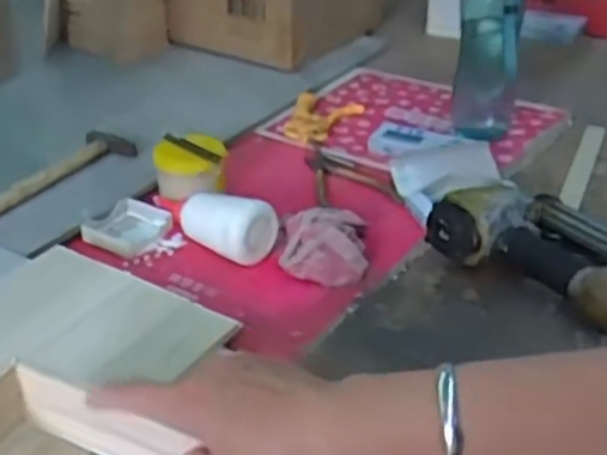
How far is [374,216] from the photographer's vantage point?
86.3 cm

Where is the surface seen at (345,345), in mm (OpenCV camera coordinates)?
(36, 102, 704)

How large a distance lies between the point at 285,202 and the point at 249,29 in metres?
0.305

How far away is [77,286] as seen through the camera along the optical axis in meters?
0.753

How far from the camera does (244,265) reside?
0.818 metres

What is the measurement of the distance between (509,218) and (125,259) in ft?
1.262

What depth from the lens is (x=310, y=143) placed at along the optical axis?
1.063m

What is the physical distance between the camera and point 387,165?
100.0 centimetres

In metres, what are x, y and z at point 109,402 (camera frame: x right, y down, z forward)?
(-0.118, 0.107, 0.486)

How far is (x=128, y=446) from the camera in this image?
53.4cm

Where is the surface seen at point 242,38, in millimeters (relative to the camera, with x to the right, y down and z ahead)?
(-95, -294, 1256)

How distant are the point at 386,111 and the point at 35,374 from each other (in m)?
0.746

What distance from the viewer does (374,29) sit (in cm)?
145.5

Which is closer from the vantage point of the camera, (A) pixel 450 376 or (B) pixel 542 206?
(A) pixel 450 376

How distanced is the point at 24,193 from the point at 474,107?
0.663 m

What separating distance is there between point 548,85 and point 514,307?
0.628 meters

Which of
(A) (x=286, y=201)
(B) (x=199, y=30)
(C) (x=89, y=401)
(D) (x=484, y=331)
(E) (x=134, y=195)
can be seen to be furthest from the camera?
(B) (x=199, y=30)

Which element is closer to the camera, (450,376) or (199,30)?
(450,376)

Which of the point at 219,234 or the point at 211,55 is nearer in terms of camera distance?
the point at 219,234

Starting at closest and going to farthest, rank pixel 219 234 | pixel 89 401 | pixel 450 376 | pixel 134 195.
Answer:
pixel 450 376 < pixel 89 401 < pixel 219 234 < pixel 134 195

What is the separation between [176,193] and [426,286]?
30.9cm

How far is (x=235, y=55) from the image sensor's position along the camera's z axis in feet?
4.266

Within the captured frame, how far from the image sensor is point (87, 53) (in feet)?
4.408
